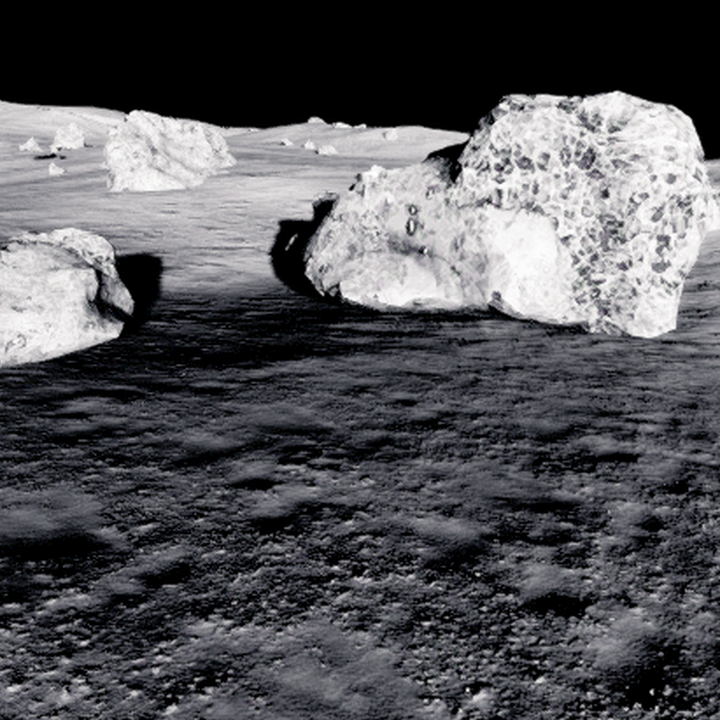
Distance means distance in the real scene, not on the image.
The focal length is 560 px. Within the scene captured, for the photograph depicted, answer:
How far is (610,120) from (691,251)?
14.6 ft

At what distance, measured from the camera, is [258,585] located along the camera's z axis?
19.8ft

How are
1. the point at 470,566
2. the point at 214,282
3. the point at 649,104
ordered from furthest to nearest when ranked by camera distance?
1. the point at 214,282
2. the point at 649,104
3. the point at 470,566

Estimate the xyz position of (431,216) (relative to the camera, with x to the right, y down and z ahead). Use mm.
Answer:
(2388, -4788, 17934)

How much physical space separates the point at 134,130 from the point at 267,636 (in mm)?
60823

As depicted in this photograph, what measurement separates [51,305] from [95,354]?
1.59m

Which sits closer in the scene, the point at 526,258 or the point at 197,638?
the point at 197,638

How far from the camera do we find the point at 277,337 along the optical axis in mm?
16686

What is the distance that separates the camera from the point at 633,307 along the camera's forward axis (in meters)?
16.0

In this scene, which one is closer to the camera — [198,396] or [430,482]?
[430,482]

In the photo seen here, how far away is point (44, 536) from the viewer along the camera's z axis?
6704mm

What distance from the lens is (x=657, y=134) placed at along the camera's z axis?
47.2 feet

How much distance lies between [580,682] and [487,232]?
43.1 ft

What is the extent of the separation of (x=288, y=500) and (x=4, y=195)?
5852 cm

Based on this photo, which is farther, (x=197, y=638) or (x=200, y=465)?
(x=200, y=465)

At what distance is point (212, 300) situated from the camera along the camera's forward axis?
935 inches

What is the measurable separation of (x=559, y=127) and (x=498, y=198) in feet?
8.75

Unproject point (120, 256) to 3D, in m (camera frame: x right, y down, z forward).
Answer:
(-13.71, -6.13, 32.98)

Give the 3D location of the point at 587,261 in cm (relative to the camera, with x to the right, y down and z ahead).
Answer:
(675, -293, 1587)

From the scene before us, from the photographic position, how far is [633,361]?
1453 cm

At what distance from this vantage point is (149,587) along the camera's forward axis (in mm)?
5959

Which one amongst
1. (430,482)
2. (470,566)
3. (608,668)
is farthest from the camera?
(430,482)

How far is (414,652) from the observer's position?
523 cm
